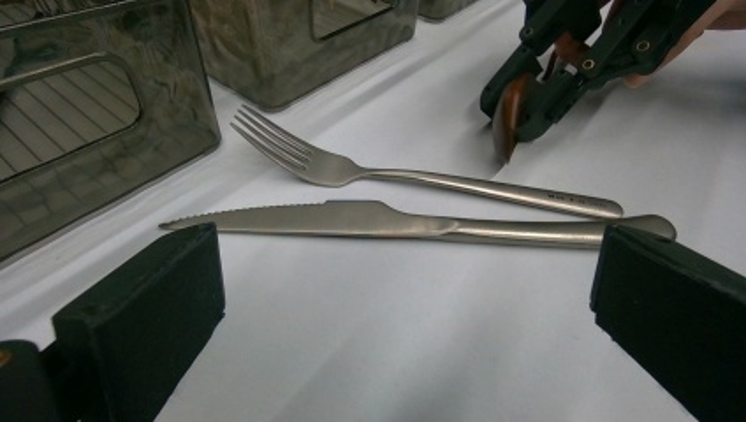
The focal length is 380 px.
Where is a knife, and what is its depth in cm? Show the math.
Position in the image: (345, 218)
Opposite edges: (210, 213), (674, 233)
Size in pixels = √((674 - 210)² + (233 - 213)²) = 464 px
True size ≈ 21.5 cm
Depth = focal length × true size / size in pixels = 380 × 21.5 / 464 = 17.6 cm
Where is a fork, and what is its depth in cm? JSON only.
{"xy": [322, 167], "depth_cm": 19.3}
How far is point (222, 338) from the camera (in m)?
0.136
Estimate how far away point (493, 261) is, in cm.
16.6
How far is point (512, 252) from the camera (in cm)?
17.0
